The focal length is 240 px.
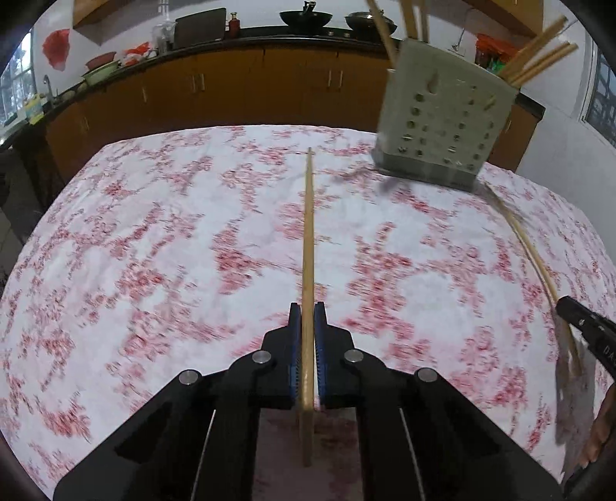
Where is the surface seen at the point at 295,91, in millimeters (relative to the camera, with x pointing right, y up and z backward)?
(-65, 867, -1088)

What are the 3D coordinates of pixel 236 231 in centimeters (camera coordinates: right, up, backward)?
(-5.2, 1.4, -16.9)

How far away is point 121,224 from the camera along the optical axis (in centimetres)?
16.7

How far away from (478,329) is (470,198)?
0.171 metres

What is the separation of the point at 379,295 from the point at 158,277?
0.486ft

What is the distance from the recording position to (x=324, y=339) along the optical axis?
8.7 centimetres

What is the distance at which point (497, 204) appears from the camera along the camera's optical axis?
22.8 cm

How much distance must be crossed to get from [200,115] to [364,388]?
1.555 metres

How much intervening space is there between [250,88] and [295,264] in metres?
1.319

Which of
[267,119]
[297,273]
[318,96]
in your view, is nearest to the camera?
[297,273]

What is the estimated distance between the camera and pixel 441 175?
226 mm

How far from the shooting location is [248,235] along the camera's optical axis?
0.168m

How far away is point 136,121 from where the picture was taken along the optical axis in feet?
3.700

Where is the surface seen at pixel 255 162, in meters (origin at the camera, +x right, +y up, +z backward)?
(-0.054, 0.091, -0.231)

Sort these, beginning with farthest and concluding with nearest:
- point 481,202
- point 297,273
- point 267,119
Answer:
point 267,119
point 481,202
point 297,273

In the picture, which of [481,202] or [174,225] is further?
[481,202]

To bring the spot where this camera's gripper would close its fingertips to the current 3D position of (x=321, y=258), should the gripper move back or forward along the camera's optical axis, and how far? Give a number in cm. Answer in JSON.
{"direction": "forward", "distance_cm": 2.9}

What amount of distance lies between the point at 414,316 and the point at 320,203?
11.5cm

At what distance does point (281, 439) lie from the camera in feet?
0.289

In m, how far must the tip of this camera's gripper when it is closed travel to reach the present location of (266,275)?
0.036

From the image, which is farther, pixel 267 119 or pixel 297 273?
pixel 267 119

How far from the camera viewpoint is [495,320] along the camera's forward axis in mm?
131

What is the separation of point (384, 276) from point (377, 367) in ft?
0.294

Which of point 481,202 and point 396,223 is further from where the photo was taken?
point 481,202

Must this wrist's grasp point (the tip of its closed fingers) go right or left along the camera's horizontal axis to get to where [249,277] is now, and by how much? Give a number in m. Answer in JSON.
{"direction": "left", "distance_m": 0.036}

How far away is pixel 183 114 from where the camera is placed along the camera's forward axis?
3.770ft

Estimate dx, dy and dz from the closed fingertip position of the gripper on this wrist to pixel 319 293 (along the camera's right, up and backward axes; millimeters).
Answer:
(8, 9, -12)
